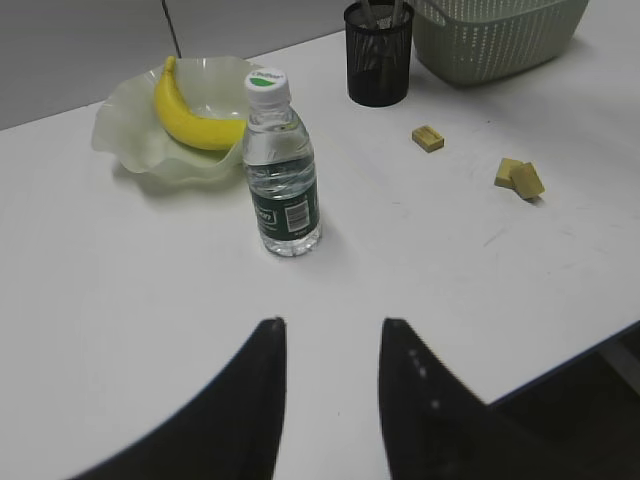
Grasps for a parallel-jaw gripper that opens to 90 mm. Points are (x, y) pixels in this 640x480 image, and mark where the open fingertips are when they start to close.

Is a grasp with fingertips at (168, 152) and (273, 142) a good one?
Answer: No

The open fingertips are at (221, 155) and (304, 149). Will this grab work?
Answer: No

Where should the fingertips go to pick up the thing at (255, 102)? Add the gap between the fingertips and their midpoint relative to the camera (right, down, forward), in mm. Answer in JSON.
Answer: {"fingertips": [[227, 128], [315, 103]], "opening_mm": 70, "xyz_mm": [-36, -80, 369]}

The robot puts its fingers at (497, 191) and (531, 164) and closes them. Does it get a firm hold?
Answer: Yes

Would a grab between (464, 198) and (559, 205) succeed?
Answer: No

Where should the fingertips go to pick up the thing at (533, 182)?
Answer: [[503, 200], [534, 160]]

